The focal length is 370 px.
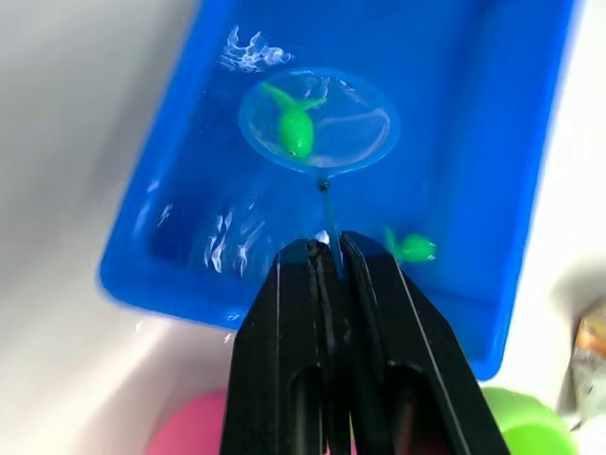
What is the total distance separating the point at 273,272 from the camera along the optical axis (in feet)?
0.239

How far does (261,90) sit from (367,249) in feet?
0.430

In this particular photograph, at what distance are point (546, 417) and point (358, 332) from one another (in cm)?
17.4

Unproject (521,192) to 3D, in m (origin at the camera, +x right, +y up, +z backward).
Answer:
(0.120, 0.017, -0.202)

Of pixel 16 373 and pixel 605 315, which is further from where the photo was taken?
pixel 605 315

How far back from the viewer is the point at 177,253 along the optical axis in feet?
0.618

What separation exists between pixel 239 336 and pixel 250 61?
17.4cm

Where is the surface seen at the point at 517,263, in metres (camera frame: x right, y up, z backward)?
(0.114, -0.021, -0.196)

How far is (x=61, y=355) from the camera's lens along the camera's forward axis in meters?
0.188

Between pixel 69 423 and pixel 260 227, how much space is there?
0.464 ft

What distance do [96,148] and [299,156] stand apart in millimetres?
110

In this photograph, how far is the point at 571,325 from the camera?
1.088 feet

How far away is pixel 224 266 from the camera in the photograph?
0.199 meters

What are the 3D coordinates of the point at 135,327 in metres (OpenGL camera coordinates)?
(-0.090, -0.056, -0.200)

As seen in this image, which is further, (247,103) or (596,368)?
(596,368)

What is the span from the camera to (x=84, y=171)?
19.4 cm

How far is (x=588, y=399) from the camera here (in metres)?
0.333

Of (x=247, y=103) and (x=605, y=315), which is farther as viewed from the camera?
(x=605, y=315)

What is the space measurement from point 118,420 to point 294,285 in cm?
18.8

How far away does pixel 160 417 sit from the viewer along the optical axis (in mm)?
206

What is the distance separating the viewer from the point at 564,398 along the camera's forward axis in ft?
1.063
